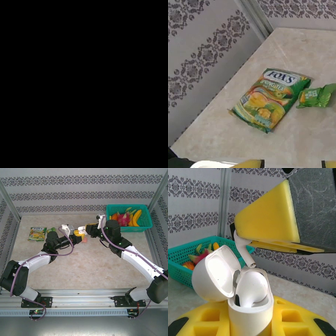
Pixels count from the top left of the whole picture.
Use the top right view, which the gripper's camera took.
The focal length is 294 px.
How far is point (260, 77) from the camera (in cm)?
68.1
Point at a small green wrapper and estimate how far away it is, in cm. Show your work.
Position in the image: (317, 96)
Endpoints: (317, 87), (317, 107)
Size in pixels = 107 - 87 = 20 px
Actual size ~ 3.9 cm
Distance from the camera = focal length * actual size / size in pixels = 294 * 3.9 / 20 = 57.3 cm
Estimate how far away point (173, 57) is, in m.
0.72
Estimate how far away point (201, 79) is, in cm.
77.8
